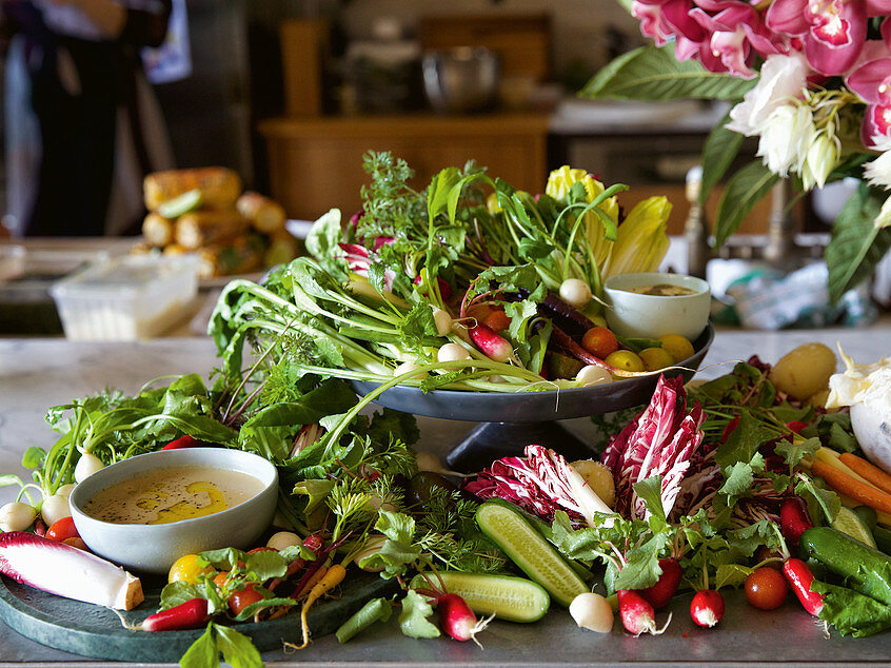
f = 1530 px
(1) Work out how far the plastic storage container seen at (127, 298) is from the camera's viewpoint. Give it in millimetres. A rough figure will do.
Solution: From where the picture was taken, the plastic storage container seen at (127, 298) is about 1600 mm away.
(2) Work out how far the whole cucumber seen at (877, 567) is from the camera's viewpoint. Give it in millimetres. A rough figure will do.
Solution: From where the picture was taken, the whole cucumber seen at (877, 567) is about 944 mm away.
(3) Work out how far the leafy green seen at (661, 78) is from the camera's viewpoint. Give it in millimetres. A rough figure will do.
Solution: From where the picture was taken, the leafy green seen at (661, 78) is about 1287 mm away.
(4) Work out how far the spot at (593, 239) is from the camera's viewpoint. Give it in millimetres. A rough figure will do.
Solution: From where the picture was taken, the spot at (593, 239) is about 1201 mm away.
